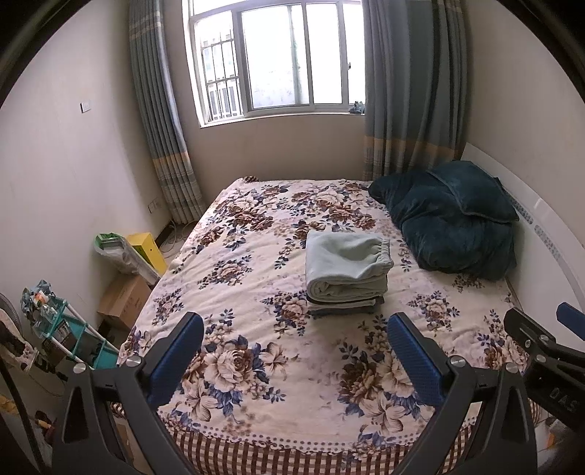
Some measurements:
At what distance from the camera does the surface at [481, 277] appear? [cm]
Roughly 83 centimeters.
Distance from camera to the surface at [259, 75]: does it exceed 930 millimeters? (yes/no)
yes
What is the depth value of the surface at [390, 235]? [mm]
The depth is 1103 millimeters.
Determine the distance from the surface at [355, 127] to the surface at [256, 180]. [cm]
About 88 centimeters, straight-line.
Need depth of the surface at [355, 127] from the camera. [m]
Roughly 1.46 meters from the viewpoint.
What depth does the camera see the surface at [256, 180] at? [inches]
The depth is 69 inches.
